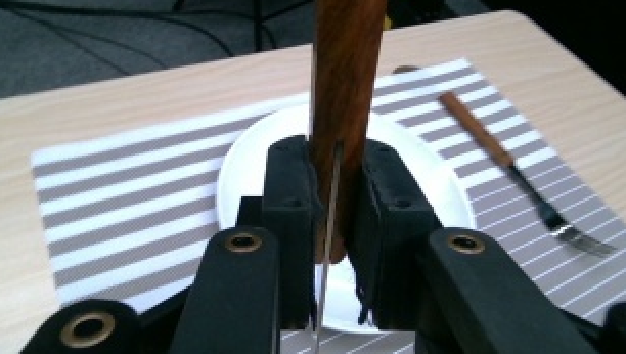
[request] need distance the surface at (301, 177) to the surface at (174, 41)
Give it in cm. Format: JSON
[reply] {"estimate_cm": 140.9}
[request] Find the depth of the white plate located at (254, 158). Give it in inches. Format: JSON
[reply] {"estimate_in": 14.0}
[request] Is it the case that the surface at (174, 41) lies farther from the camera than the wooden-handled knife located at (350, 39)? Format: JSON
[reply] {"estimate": true}
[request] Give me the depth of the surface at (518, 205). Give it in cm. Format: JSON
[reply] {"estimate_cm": 39.7}
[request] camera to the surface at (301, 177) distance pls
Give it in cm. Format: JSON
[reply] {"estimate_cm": 8.8}
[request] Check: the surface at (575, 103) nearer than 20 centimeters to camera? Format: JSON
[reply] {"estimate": false}
